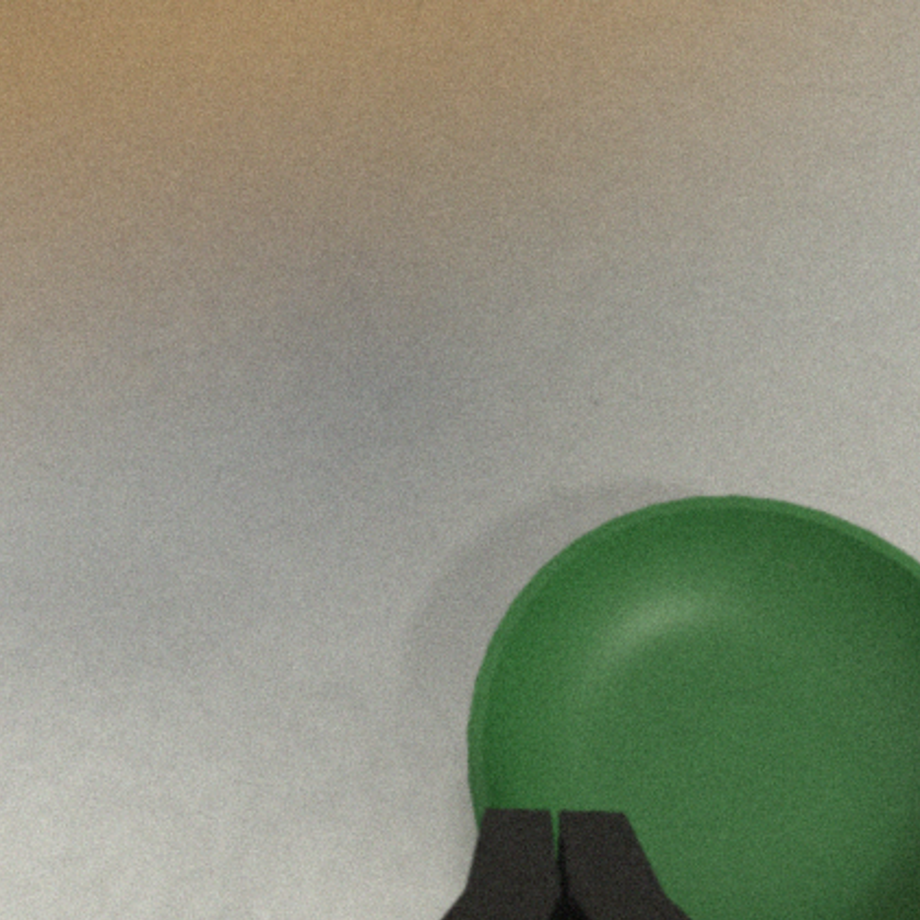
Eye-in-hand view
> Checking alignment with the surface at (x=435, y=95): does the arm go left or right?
Left.
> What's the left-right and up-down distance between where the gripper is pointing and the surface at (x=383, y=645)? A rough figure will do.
Left by 3 cm, up by 1 cm.
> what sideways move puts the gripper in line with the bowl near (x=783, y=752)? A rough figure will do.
Right by 5 cm.
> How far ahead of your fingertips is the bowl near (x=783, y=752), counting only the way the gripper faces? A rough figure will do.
6 cm.
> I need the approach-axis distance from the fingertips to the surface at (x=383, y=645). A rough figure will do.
8 cm.
